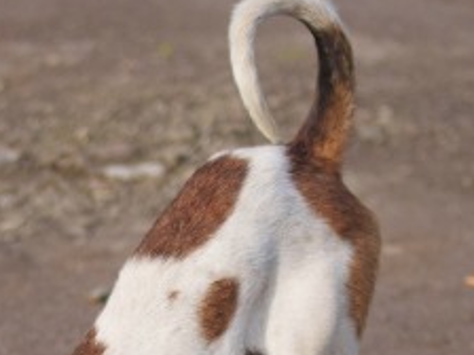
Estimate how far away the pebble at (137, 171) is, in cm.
976.6
